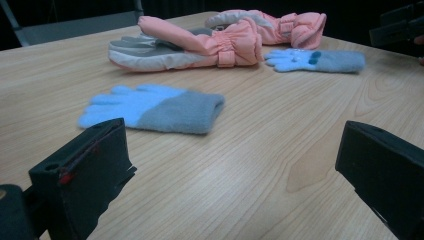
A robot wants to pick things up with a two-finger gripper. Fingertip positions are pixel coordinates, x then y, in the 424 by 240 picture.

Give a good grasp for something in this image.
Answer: [[177, 140], [195, 89]]

